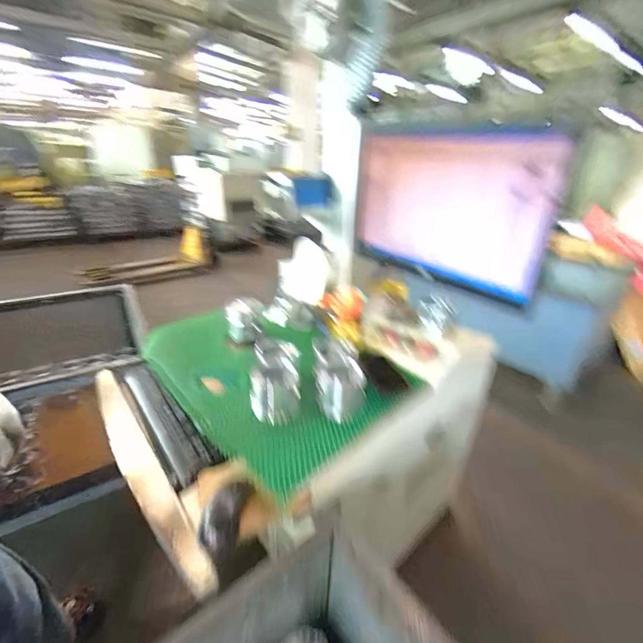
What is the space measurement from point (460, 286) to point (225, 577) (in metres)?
0.634

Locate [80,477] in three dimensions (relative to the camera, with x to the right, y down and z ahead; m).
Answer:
(-0.764, 0.492, 1.042)

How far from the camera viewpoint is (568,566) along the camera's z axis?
1691mm

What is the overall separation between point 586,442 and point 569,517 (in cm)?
41.2

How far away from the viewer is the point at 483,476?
206.5 cm

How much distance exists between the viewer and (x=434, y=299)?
86.3cm

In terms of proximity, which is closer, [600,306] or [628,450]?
[628,450]

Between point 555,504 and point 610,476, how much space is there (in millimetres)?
312

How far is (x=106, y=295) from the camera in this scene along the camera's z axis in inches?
59.27

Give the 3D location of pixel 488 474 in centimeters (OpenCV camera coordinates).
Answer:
(104.4, 95.4, 205.7)

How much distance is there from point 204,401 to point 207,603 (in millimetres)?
349

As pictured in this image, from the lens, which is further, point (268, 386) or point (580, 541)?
point (580, 541)

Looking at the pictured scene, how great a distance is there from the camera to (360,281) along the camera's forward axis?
1160mm

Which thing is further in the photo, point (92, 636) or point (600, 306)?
point (600, 306)

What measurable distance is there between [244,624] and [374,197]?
0.830 meters

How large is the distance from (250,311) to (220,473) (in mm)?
389

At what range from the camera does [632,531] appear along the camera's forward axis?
161.6 cm

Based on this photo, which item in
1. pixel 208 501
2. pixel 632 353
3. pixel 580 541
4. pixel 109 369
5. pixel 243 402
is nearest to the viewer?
pixel 208 501

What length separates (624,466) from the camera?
5.672ft

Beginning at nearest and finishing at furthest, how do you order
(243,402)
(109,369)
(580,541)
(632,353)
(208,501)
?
1. (208,501)
2. (243,402)
3. (109,369)
4. (580,541)
5. (632,353)

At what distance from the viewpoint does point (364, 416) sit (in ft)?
2.112

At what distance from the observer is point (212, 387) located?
2.360 feet

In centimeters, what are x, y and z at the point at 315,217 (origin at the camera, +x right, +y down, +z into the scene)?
(-1.6, -28.8, 90.8)
